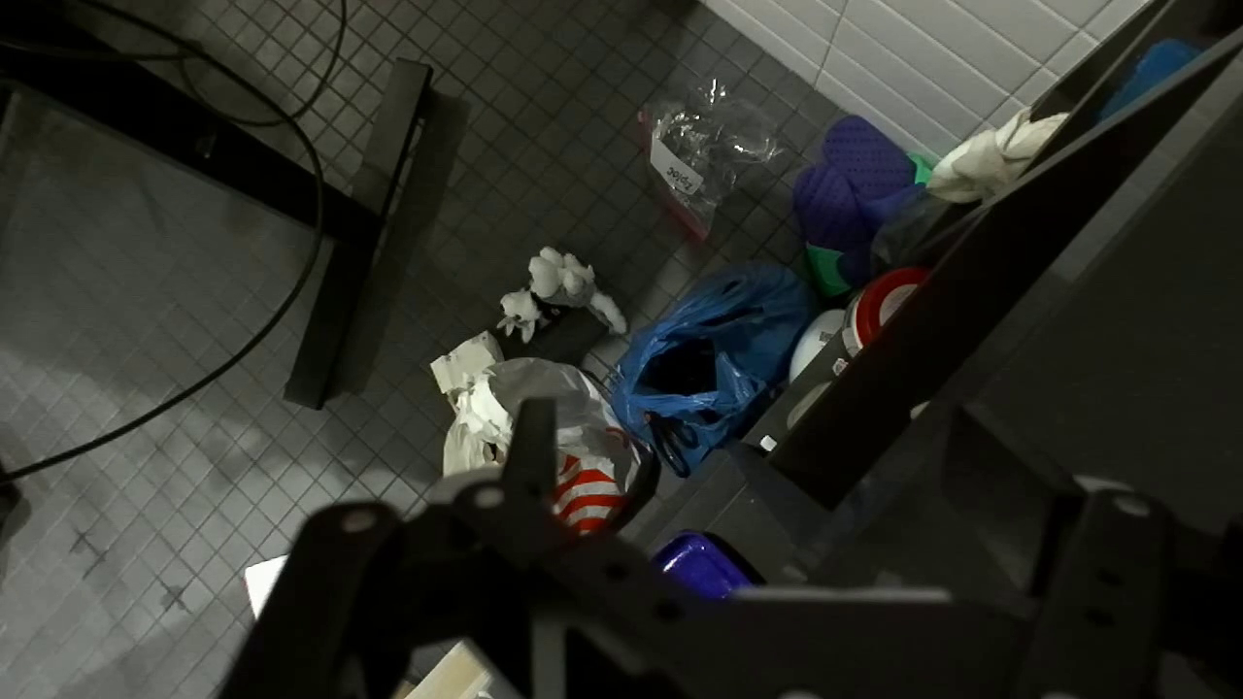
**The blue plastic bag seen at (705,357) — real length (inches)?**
Looks like 13.0 in.

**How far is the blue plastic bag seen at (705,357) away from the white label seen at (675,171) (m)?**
About 0.310 m apart.

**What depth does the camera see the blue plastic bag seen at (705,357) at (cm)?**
About 98.6 cm from the camera.

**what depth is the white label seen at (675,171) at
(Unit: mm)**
1099 mm, roughly.

